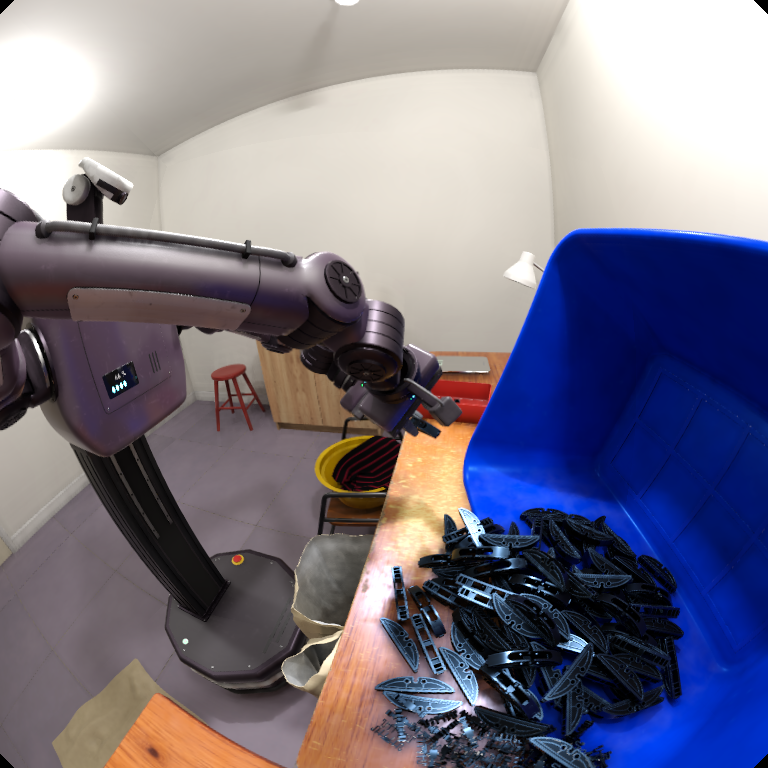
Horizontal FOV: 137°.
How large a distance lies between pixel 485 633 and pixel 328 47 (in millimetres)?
2375

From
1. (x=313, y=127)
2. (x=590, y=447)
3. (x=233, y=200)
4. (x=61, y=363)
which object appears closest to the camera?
(x=61, y=363)

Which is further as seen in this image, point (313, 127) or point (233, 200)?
point (233, 200)

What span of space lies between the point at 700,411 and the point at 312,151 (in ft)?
7.968

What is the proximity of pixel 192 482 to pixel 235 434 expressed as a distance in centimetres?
59.3

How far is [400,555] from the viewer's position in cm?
48.4

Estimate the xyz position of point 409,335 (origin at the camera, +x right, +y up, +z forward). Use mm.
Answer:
(177, 337, 2213)

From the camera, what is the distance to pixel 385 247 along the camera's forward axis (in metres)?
1.996

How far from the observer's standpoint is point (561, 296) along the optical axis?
20.46 inches

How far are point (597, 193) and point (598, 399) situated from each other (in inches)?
43.07

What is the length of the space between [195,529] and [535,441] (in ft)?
5.394

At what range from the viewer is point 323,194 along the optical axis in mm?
1915

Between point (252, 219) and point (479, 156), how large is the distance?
1.675 metres

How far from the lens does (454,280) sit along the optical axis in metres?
1.992

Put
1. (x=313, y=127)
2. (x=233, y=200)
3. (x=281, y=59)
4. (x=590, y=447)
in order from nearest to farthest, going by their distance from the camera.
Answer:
(x=590, y=447)
(x=281, y=59)
(x=313, y=127)
(x=233, y=200)

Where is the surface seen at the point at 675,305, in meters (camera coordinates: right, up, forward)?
(0.426, 0.115, 0.323)

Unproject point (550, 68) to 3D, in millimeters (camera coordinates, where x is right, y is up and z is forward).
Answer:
(955, 1809, 1016)

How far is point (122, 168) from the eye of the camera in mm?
1614

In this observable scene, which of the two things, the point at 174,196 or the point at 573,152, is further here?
the point at 174,196

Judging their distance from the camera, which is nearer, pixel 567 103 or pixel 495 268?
pixel 567 103

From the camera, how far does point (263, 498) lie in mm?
1617

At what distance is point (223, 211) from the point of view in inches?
82.06

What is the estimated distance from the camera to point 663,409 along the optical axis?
0.451m
